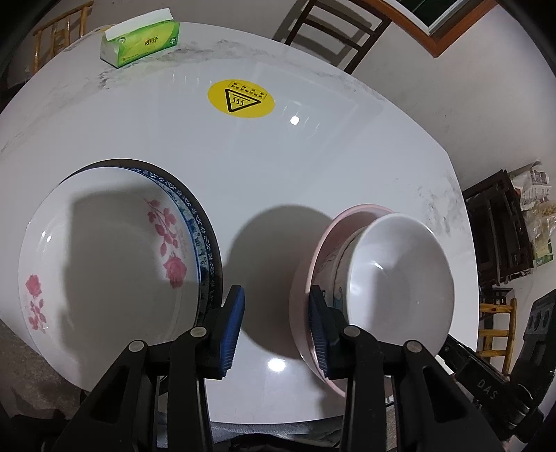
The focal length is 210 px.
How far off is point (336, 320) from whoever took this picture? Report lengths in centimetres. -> I'd say 8.7 cm.
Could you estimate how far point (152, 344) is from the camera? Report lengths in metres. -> Looks like 0.128 m.
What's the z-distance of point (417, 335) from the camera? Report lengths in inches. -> Roughly 5.4 in.
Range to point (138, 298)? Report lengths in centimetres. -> The camera is 13.6 cm from point (138, 298).
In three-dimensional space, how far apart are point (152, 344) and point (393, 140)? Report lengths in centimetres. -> Around 51.9 cm.
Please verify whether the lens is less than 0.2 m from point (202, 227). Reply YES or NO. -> YES
